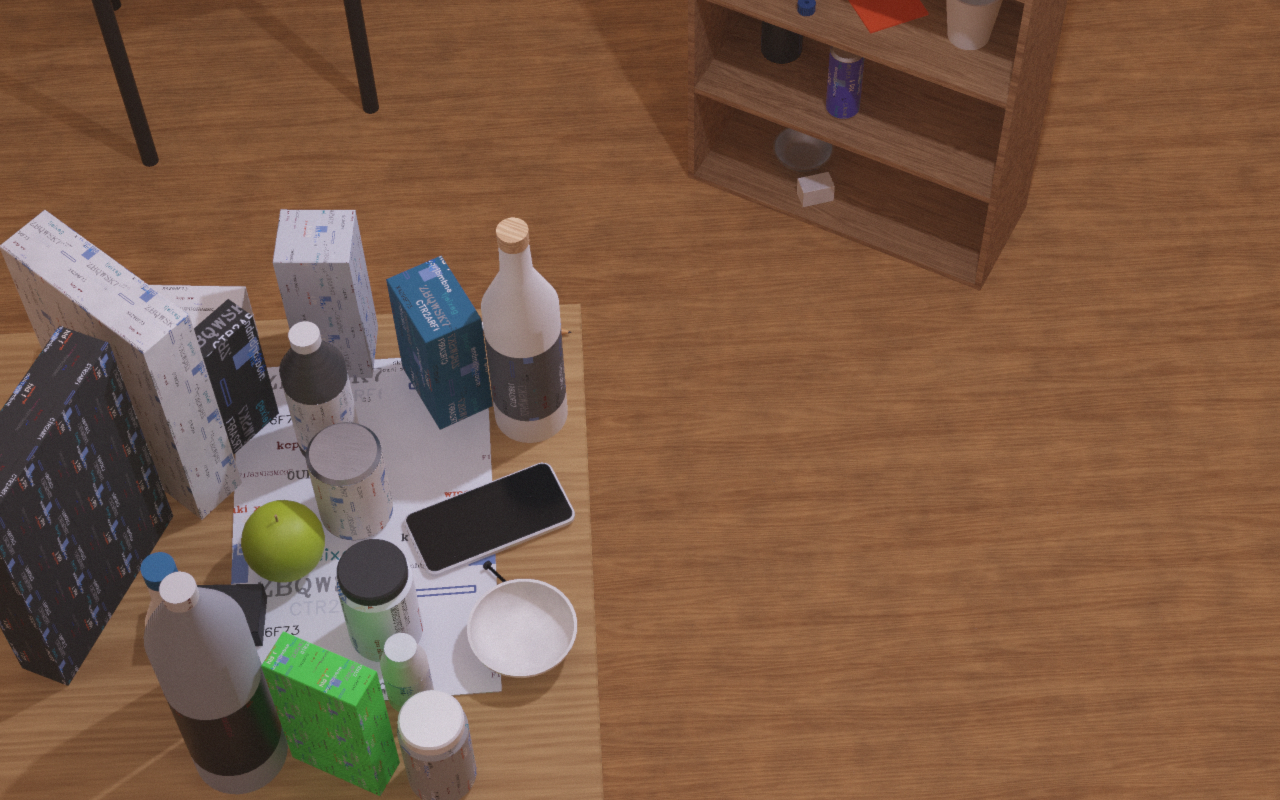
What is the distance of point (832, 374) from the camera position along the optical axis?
11.071 ft

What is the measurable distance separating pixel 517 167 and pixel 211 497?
5.036 feet

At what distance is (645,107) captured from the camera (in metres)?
3.696

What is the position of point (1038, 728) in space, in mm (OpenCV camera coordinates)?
(555, 457, 3026)

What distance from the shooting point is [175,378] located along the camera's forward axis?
2022mm

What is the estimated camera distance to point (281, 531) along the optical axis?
6.893ft

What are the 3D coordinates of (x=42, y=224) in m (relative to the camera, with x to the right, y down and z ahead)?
(-0.563, -0.165, 2.047)

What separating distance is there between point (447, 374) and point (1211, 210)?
70.44 inches

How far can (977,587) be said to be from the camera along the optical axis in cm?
315.5

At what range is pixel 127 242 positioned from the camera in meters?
3.549

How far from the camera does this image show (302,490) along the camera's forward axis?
2215 millimetres

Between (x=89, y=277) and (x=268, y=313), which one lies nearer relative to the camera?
(x=89, y=277)

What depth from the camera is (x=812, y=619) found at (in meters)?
3.130

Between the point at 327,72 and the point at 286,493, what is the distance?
168.8cm

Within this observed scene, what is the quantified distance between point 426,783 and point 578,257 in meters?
1.646

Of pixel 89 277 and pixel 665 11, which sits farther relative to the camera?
pixel 665 11

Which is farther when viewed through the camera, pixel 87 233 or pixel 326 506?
pixel 87 233
